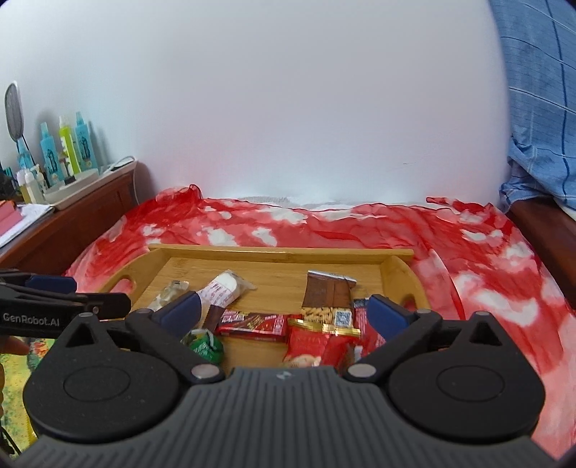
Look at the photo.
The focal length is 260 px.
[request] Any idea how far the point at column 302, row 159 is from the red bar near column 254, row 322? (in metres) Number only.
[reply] 0.420
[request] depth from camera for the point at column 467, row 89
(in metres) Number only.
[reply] 0.401
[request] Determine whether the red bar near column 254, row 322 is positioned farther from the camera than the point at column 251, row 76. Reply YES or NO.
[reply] NO
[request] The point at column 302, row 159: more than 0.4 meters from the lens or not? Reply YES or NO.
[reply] YES
